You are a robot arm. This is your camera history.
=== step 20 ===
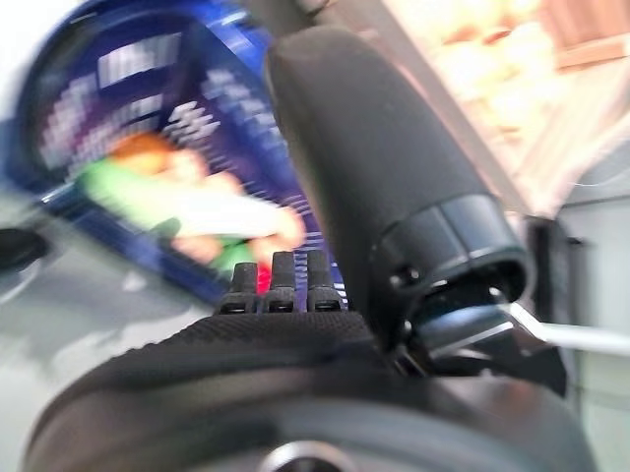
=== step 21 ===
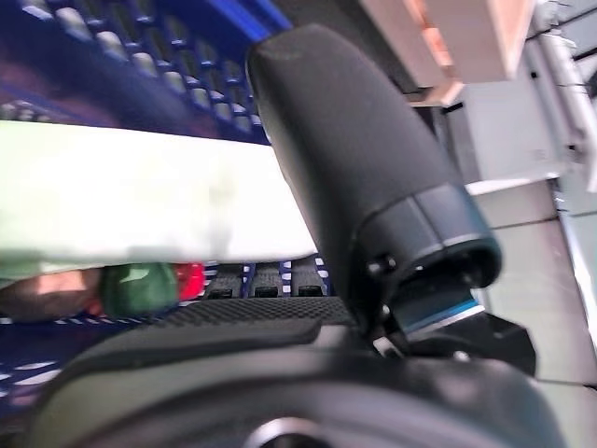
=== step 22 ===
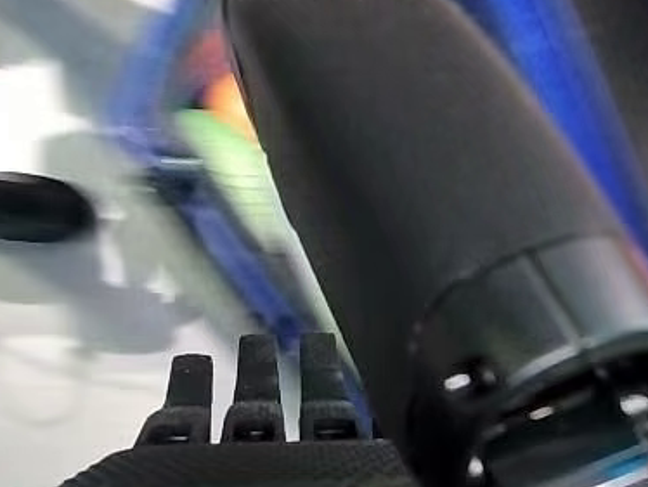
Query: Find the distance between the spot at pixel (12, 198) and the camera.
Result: roughly 51.3cm
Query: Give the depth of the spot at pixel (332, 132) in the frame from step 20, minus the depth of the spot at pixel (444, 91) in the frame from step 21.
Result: -35.5cm
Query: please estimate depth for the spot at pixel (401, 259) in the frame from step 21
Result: roughly 5.2cm
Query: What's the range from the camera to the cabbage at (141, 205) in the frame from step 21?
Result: roughly 15.3cm
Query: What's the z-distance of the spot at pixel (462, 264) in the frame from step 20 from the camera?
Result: roughly 5.3cm
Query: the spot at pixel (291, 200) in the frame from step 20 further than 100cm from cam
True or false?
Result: false
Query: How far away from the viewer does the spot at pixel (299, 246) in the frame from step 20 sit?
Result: roughly 58.4cm
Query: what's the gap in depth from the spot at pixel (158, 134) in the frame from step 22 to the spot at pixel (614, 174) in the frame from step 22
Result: roughly 15.6cm
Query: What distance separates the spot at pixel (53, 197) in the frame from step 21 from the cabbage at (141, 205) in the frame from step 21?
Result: roughly 4.0cm
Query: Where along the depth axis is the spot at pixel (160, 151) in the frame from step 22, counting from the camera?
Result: roughly 29.4cm
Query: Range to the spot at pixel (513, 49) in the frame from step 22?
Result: roughly 43.0cm
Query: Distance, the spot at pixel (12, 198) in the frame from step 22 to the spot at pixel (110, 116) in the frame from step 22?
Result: roughly 13.9cm
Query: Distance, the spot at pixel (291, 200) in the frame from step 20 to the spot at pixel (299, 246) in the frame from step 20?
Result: roughly 9.4cm
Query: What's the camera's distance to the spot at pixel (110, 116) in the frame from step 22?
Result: roughly 58.7cm
